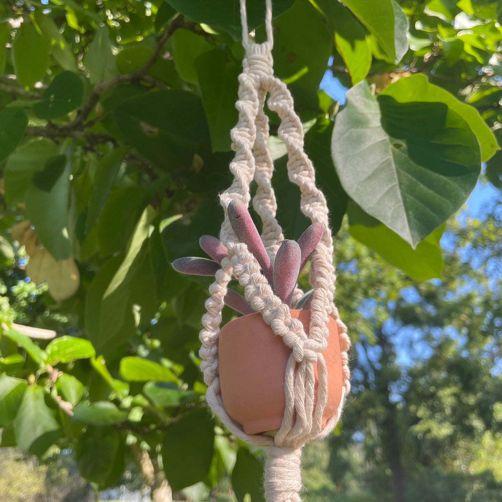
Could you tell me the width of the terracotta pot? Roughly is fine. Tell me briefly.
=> About 5 centimetres.
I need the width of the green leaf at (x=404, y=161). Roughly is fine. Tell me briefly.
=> Looks like 9 centimetres.
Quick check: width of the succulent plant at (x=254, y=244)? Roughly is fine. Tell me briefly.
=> Just about 6 centimetres.
